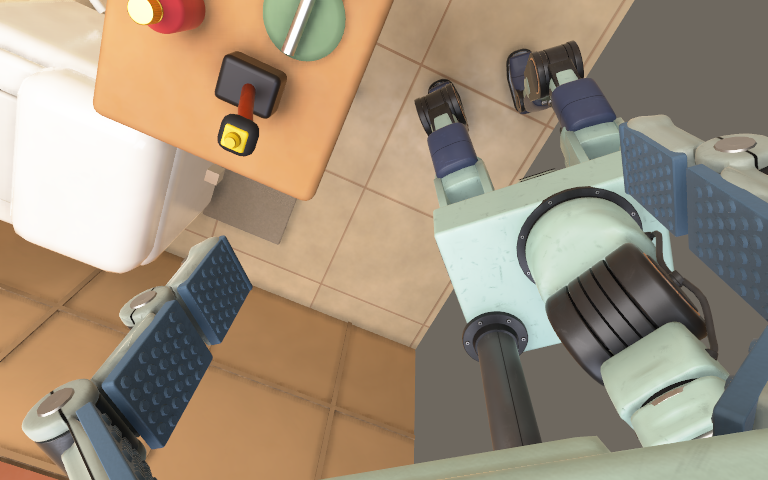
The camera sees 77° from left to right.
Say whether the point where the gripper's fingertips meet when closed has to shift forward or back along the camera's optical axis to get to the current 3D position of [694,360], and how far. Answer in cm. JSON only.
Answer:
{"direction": "forward", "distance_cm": 18.7}

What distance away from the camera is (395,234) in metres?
1.773

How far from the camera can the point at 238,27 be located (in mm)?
725

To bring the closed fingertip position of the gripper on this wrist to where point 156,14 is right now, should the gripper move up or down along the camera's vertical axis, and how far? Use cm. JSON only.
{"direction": "up", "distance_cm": 27.6}

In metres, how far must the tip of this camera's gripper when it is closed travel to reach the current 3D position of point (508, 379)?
0.451

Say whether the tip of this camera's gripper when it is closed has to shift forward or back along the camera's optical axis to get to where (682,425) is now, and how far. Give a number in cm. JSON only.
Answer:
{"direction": "forward", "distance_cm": 16.7}

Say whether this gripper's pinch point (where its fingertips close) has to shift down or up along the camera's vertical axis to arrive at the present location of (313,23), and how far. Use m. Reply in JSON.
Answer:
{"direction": "up", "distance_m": 0.308}

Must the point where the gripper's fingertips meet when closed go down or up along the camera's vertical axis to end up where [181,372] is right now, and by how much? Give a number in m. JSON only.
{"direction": "down", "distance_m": 0.047}

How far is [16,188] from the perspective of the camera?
1.117m

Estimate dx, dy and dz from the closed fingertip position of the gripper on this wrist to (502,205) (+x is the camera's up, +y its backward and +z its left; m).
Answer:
(0.034, -0.433, -0.137)

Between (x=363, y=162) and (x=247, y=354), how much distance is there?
0.760 metres

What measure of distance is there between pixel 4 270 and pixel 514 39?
171.6 centimetres

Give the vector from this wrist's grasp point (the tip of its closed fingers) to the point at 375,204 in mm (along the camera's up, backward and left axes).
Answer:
(118, -1552, 42)

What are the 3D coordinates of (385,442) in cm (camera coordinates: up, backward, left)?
(-65.7, -156.1, -0.5)

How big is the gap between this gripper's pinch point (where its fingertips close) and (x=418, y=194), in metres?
1.534

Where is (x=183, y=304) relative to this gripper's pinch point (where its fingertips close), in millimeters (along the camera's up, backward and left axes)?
(-30, 17, 75)

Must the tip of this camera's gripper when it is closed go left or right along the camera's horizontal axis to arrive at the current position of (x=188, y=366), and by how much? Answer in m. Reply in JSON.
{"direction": "left", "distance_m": 0.068}

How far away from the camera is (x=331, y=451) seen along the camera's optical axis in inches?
57.09

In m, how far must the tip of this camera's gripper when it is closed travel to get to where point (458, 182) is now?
0.746

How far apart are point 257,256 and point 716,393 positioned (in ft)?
5.529
